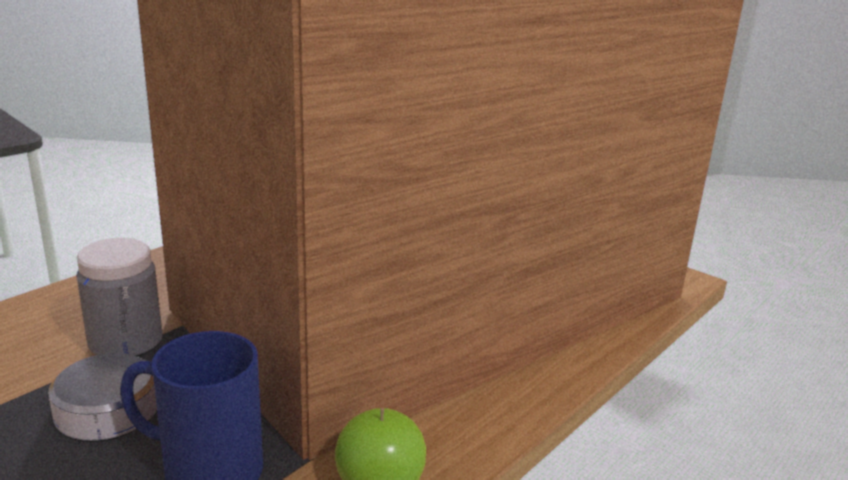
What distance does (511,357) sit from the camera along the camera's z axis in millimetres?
759

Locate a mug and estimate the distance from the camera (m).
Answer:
(203, 415), 0.560 m

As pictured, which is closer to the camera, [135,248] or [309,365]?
[309,365]

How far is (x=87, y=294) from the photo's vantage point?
0.722 meters

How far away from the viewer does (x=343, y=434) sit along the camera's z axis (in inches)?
23.48

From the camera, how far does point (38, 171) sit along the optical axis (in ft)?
6.230

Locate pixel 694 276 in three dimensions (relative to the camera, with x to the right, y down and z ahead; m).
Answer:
(0.333, 0.045, 0.975)

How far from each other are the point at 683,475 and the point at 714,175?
1908 mm

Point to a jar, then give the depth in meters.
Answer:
(119, 296), 0.722 meters

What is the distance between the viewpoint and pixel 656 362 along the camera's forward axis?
77.28 inches

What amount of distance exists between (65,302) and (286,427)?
34.6 centimetres

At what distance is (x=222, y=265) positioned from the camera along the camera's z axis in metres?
0.686

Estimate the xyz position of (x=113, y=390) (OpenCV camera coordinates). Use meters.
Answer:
(-0.256, 0.124, 0.655)

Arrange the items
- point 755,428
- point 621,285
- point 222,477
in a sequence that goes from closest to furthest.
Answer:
point 222,477
point 621,285
point 755,428

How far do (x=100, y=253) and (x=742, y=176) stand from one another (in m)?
2.979

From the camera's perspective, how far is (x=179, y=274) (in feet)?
2.581

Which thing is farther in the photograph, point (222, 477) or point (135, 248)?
point (135, 248)

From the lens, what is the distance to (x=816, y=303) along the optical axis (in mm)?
2279

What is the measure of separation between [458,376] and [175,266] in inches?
11.98
